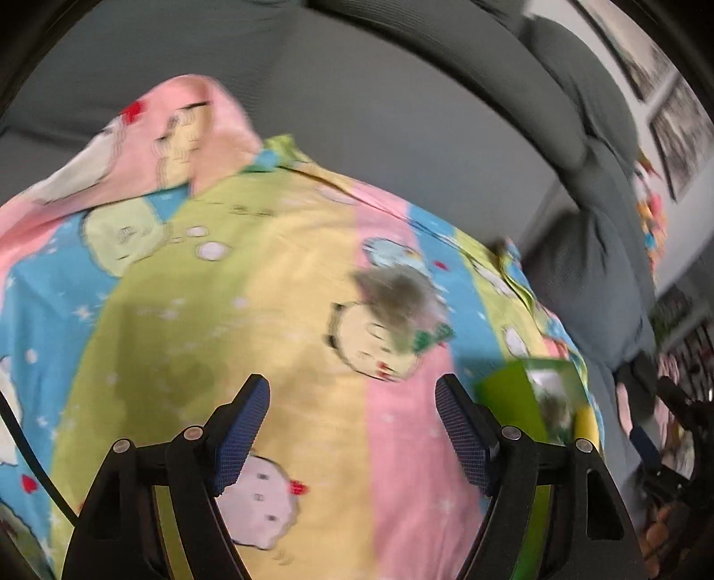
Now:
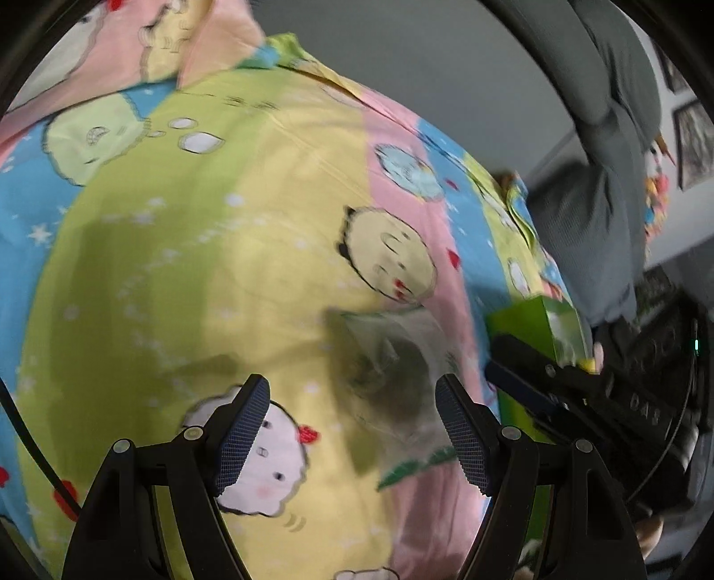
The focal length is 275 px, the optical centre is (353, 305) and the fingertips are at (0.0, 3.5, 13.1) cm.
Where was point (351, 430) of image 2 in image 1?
[338, 488]
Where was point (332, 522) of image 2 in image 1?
[318, 560]
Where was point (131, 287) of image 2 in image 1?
[160, 366]
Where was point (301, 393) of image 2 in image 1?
[294, 455]
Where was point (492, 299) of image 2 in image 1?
[483, 368]
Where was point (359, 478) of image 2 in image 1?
[345, 527]
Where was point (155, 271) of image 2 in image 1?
[178, 357]
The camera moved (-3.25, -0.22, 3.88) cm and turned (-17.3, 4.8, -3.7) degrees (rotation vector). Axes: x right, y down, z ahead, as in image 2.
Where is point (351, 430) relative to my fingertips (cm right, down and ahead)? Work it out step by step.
Same point in image 1: (338, 488)
Lens distortion: too large to triangulate
Estimated depth ≈ 15.6 cm
Right of the camera ≈ -0.1 cm
Down from the camera ≈ 7.7 cm
From the fingertips = (right, down, depth) − fingertips = (-0.1, 7.7, 15.6) − (0.0, 3.5, 13.1) = (-0.1, 4.2, 2.5) cm
If I closed now, would that point be between the fingertips? no
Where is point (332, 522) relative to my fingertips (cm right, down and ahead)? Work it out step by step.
Same point in image 1: (318, 560)
Lens distortion: too large to triangulate
Estimated depth ≈ 12.4 cm
Right of the camera ≈ -1.2 cm
Down from the camera ≈ 12.8 cm
From the fingertips = (right, down, depth) − fingertips = (-1.2, 12.8, 12.4) − (0.0, 3.5, 13.1) = (-1.2, 9.3, -0.7) cm
If I closed now, would that point be between the fingertips? no
